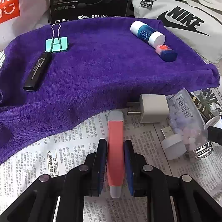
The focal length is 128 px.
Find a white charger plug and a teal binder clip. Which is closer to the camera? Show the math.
White charger plug: at (153, 108), depth ≈ 12.7 cm
Teal binder clip: at (56, 44), depth ≈ 18.7 cm
Compare the depths: 12.7 < 18.7
Answer: white charger plug
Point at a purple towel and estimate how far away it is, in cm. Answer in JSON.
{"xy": [96, 66], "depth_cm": 18.0}
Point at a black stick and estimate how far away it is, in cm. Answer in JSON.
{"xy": [38, 72], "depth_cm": 15.2}
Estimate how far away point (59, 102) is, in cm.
10.6
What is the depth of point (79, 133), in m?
0.130
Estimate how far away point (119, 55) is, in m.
0.201
